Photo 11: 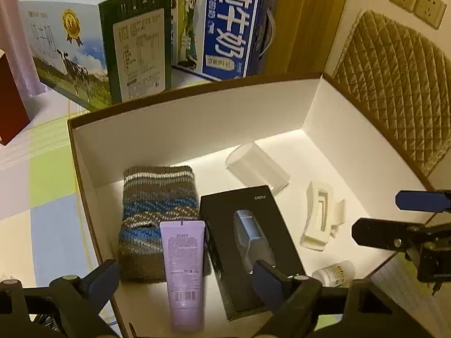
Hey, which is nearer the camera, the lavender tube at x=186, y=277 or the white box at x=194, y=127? The lavender tube
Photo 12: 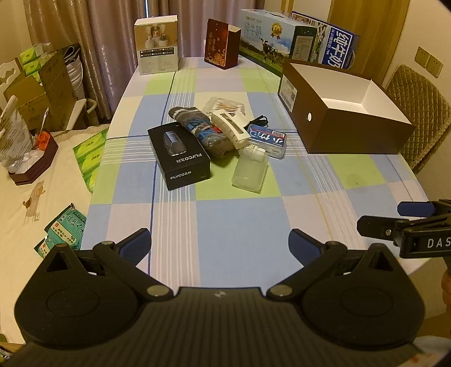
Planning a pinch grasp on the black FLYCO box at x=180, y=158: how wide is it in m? 0.083 meters
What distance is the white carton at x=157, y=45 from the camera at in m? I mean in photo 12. 0.540 meters
